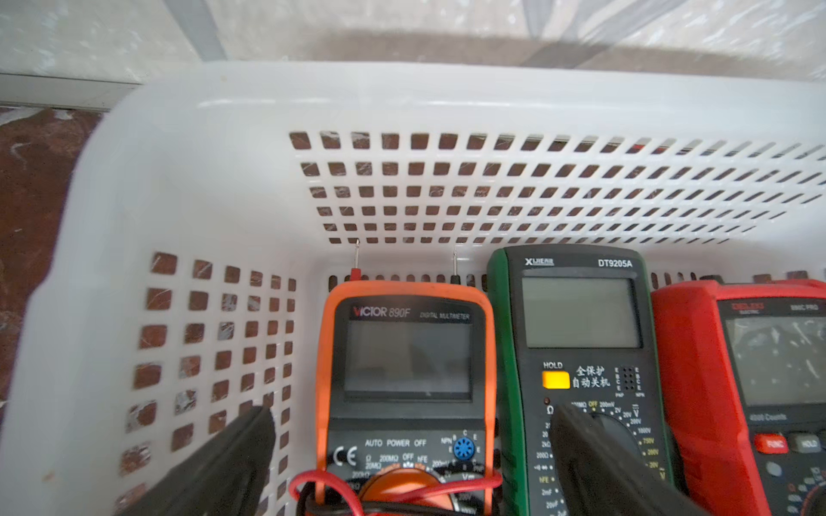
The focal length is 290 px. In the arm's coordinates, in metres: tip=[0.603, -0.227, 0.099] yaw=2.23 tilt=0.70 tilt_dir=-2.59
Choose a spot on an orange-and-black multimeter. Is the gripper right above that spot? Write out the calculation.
Orange-and-black multimeter: at (405, 373)
Going straight down, the gripper lands at: (405, 399)
Gap right in the picture ≈ 0.000 m
Gap up in the picture ≈ 0.010 m
Picture right, in the arm's axes = (cos(yaw), sin(yaw)) = (cos(2.23), sin(2.23)) = (-0.612, 0.790)
Picture up, in the arm's axes = (-sin(yaw), cos(yaw)) = (-0.790, -0.612)
Move = gap right * picture right + gap up * picture up = 0.000 * (-0.612, 0.790) + 0.010 * (-0.790, -0.612) = (-0.008, -0.006) m
Goal = tip + move = (0.603, -0.227) + (-0.008, -0.006) = (0.595, -0.233) m
Length of the move = sqrt((-0.008)^2 + (-0.006)^2) = 0.010 m
Lined up (within 0.02 m)? 0.010 < 0.02, so yes
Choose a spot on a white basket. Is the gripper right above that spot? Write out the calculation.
White basket: at (196, 183)
Going straight down, the gripper lands at: (405, 399)
Gap right in the picture ≈ -0.070 m
Gap up in the picture ≈ 0.070 m
Picture right, in the arm's axes = (cos(yaw), sin(yaw)) = (cos(2.23), sin(2.23)) = (-0.612, 0.790)
Picture up, in the arm's axes = (-sin(yaw), cos(yaw)) = (-0.790, -0.612)
Move = gap right * picture right + gap up * picture up = -0.070 * (-0.612, 0.790) + 0.070 * (-0.790, -0.612) = (-0.012, -0.098) m
Goal = tip + move = (0.603, -0.227) + (-0.012, -0.098) = (0.591, -0.325) m
Length of the move = sqrt((-0.012)^2 + (-0.098)^2) = 0.099 m
Lined up (within 0.02 m)? 0.099 >= 0.02, so no
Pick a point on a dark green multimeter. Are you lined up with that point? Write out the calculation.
Dark green multimeter: at (569, 294)
Going straight down, the gripper lands at: (405, 399)
Gap right in the picture ≈ 0.091 m
Gap up in the picture ≈ 0.044 m
Picture right, in the arm's axes = (cos(yaw), sin(yaw)) = (cos(2.23), sin(2.23)) = (-0.612, 0.790)
Picture up, in the arm's axes = (-sin(yaw), cos(yaw)) = (-0.790, -0.612)
Move = gap right * picture right + gap up * picture up = 0.091 * (-0.612, 0.790) + 0.044 * (-0.790, -0.612) = (-0.090, 0.045) m
Goal = tip + move = (0.603, -0.227) + (-0.090, 0.045) = (0.513, -0.182) m
Length of the move = sqrt((-0.090)^2 + 0.045^2) = 0.101 m
Lined up (within 0.02 m)? 0.101 >= 0.02, so no
